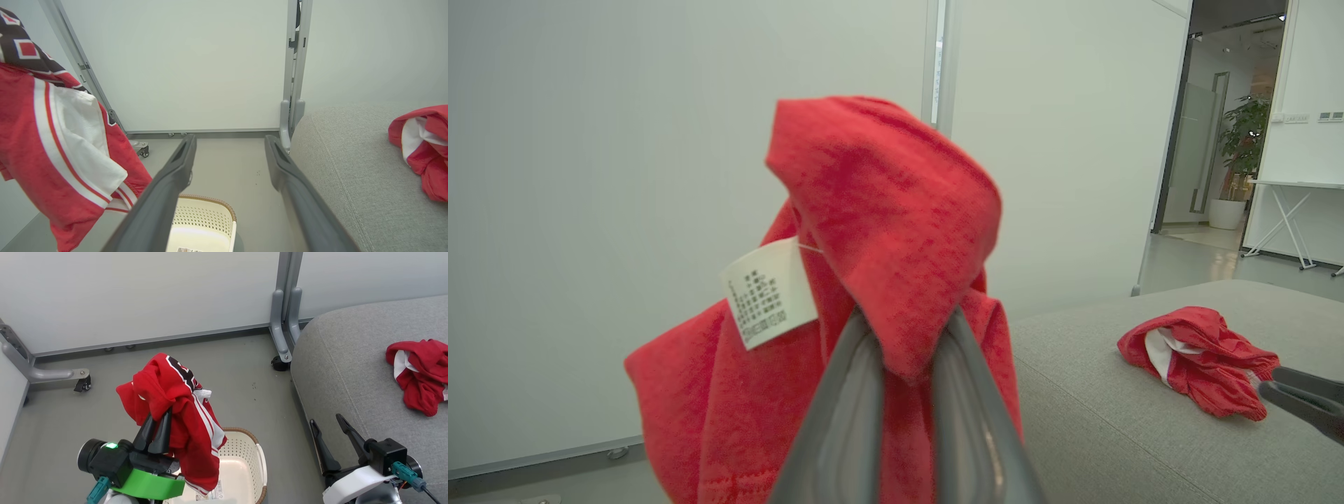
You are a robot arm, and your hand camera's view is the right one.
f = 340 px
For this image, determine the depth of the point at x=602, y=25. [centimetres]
53.2cm or so.
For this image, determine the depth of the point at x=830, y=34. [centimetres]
69.2cm or so.
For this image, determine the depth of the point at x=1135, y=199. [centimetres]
125.8cm or so.
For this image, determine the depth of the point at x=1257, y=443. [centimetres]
37.4cm or so.
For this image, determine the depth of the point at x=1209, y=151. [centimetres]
391.3cm or so.
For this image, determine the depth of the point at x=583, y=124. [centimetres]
55.1cm or so.
